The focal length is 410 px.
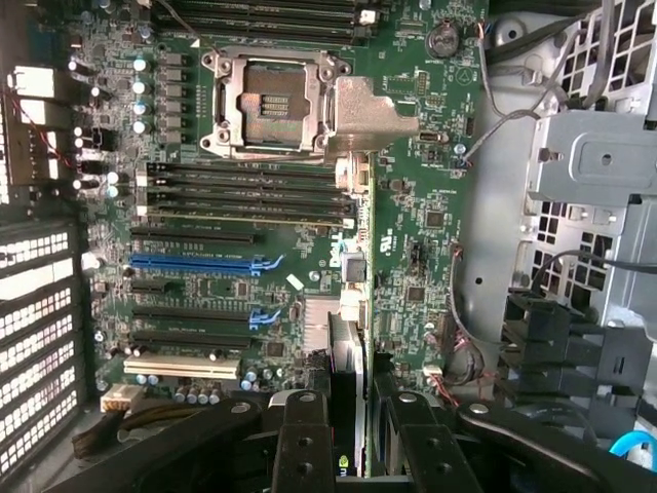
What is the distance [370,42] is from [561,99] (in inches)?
5.56

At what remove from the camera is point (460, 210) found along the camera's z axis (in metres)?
0.301

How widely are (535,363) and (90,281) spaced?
31.6cm

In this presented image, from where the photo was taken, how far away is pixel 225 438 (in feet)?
0.297

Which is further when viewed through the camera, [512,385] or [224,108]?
[224,108]

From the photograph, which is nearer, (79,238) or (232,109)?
(232,109)

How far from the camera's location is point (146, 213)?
0.276m

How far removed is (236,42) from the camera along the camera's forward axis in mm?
276

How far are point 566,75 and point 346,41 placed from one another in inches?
6.27

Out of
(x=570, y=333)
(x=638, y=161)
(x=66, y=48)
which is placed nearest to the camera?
(x=638, y=161)

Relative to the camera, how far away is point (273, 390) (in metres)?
0.324

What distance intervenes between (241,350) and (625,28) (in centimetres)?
32.7

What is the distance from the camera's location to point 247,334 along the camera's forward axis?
31.5 cm

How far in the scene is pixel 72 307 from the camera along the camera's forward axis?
29.8 centimetres

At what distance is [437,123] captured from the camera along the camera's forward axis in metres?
0.289

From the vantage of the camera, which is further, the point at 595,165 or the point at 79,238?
the point at 79,238

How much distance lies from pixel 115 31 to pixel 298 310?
0.235 m

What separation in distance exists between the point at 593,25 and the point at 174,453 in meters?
0.331

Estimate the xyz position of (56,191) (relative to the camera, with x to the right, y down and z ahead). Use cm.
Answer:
(-19.1, -4.2, 28.2)

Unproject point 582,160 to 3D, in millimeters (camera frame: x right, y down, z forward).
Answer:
(138, -49, 216)

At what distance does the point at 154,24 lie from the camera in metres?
0.267

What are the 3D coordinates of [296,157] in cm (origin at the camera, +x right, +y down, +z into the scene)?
(-2.2, -6.7, 28.9)

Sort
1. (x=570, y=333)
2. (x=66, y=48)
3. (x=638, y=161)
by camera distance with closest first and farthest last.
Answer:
(x=638, y=161)
(x=570, y=333)
(x=66, y=48)
